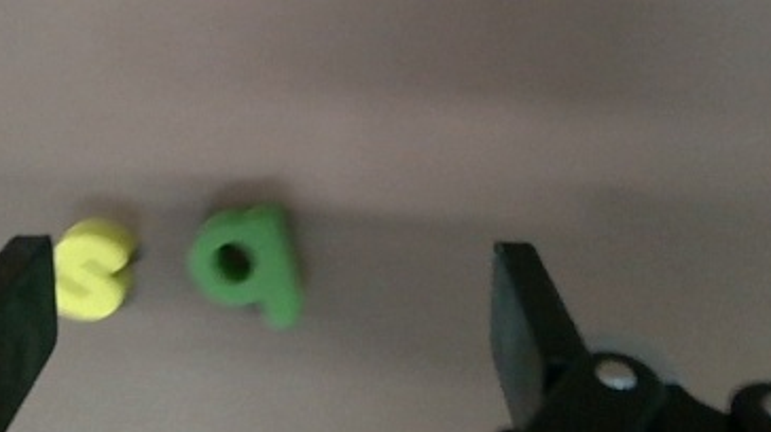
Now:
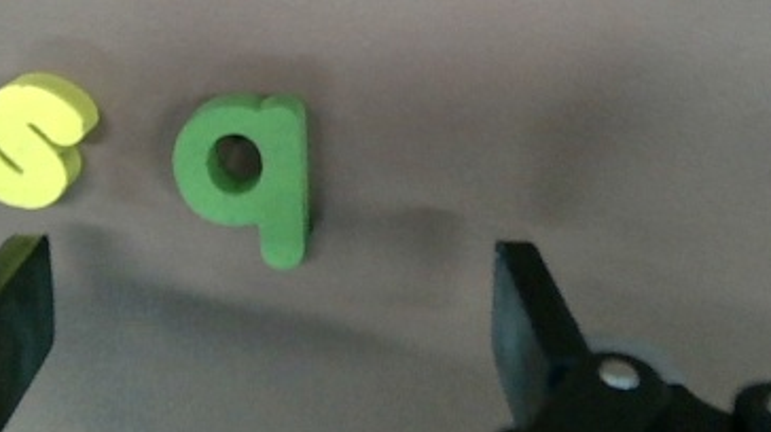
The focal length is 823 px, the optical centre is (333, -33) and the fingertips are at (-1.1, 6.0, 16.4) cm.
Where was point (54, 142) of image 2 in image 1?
[106, 271]
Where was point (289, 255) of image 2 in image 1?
[285, 317]
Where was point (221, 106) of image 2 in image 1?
[217, 225]
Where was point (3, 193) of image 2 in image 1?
[77, 310]
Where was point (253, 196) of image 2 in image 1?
[252, 281]
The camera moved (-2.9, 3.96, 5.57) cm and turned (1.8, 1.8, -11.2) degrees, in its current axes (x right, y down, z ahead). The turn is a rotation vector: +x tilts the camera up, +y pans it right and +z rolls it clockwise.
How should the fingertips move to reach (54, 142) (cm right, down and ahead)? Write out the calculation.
Same point in image 1: (106, 271)
Lens distortion: small
Corrected for the turn = (106, 271) rotated by (-1.8, -1.8, 11.2) degrees = (17, 250)
Parallax in y = 250 − 142 = 108 px
Pixels from centre = 250 − (-33) = 283 px
Depth = (focal length × move down − pixels from centre × move ahead) ÷ parallax = (823 × 3.96 − 283 × 5.57) ÷ 108 = (3259.08 − 1576.31) ÷ 108 = 1682.77 ÷ 108 = 15.6 cm
Right of the camera = (x − centre x) × depth ÷ focal length = (54 − 333) × 15.6 ÷ 823 = -5.3 cm
Down from the camera = (y − centre y) × depth ÷ focal length = (142 − (-33)) × 15.6 ÷ 823 = 3.3 cm
Offset = (right, down, depth) − fingertips = (-5.3, 3.3, 15.6) − (-1.1, 6.0, 16.4) = (-4.2, -2.7, -0.8) cm
Between the fingers? no
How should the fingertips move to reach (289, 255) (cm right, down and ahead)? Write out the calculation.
Same point in image 1: (285, 317)
Lens distortion: small
Corrected for the turn = (285, 317) rotated by (-1.8, -1.8, 11.2) degrees = (187, 330)
Parallax in x = 187 − 289 = -102 px
Pixels from centre = 187 − 333 = -146 px
Depth = (focal length × move right − pixels from centre × move ahead) ÷ parallax = (823 × (-2.9) − (-146) × 5.57) ÷ (-102) = (-2386.7 − (-813.22)) ÷ (-102) = -1573.48 ÷ (-102) = 15.4 cm
Right of the camera = (x − centre x) × depth ÷ focal length = (289 − 333) × 15.4 ÷ 823 = -0.8 cm
Down from the camera = (y − centre y) × depth ÷ focal length = (255 − (-33)) × 15.4 ÷ 823 = 5.4 cm
Offset = (right, down, depth) − fingertips = (-0.8, 5.4, 15.4) − (-1.1, 6.0, 16.4) = (0.3, -0.6, -1.0) cm
Between the fingers? yes
